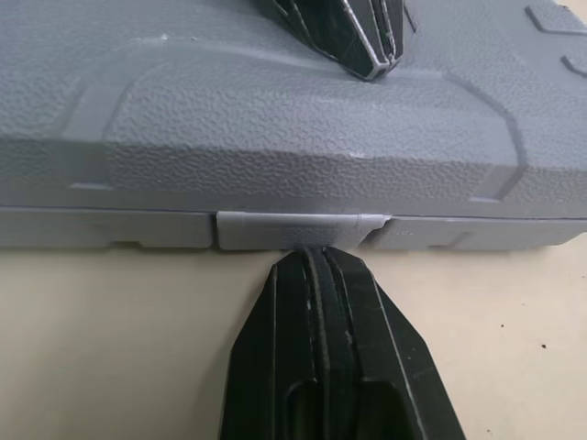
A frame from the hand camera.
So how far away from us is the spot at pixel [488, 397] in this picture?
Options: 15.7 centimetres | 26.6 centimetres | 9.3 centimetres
9.3 centimetres
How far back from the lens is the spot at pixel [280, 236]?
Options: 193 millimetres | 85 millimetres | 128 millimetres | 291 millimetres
85 millimetres
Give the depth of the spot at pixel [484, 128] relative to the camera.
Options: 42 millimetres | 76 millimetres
76 millimetres
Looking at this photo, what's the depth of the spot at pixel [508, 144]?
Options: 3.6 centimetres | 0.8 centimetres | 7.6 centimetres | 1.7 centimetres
7.6 centimetres
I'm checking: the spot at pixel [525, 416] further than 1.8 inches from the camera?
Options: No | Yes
Yes
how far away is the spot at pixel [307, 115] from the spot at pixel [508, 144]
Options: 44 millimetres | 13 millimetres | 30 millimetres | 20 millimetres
44 millimetres
